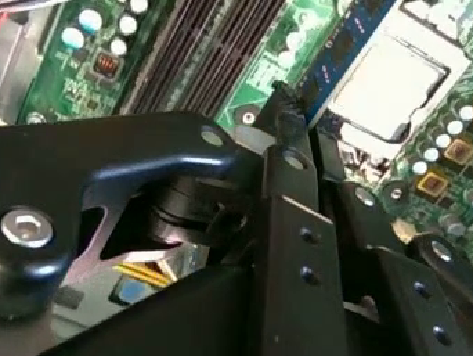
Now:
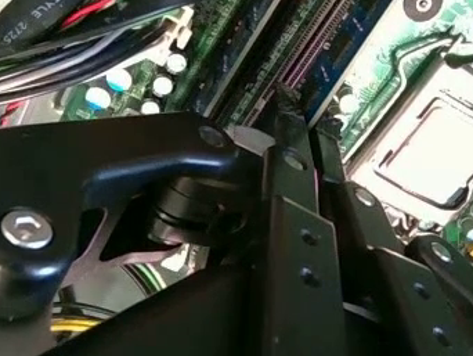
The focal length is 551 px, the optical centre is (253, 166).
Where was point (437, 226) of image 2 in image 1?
[386, 161]
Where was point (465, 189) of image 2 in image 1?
[408, 124]
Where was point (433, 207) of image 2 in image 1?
[380, 141]
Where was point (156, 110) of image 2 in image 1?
[124, 47]
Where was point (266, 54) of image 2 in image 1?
out of view
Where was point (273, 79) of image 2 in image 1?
[226, 20]
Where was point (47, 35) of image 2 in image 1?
out of view
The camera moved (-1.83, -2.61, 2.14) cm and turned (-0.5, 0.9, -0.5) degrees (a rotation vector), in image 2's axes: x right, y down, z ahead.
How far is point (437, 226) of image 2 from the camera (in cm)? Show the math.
Same point in image 1: (386, 161)
Lens distortion: small
Without the rotation = (386, 161) rotated by (0.5, -0.9, 0.5) degrees = (377, 157)
Parallax in y = 157 - 226 = -69 px
Pixels from centre = 157 - 166 = -9 px
Depth = (focal length * move down - pixels from centre * move ahead) / parallax = (551 * (-2.61) - (-9) * 2.14) / (-69) = (-1438.11 - (-19.26)) / (-69) = -1418.85 / (-69) = 20.6 cm
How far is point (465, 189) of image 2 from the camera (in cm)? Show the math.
Same point in image 1: (408, 124)
Lens distortion: small
Without the rotation = (408, 124) rotated by (0.5, -0.9, 0.5) degrees = (399, 121)
Parallax in y = 121 - 189 = -68 px
Pixels from centre = 121 - 166 = -45 px
Depth = (focal length * move down - pixels from centre * move ahead) / parallax = (551 * (-2.61) - (-45) * 2.14) / (-68) = (-1438.11 - (-96.3)) / (-68) = -1341.81 / (-68) = 19.7 cm
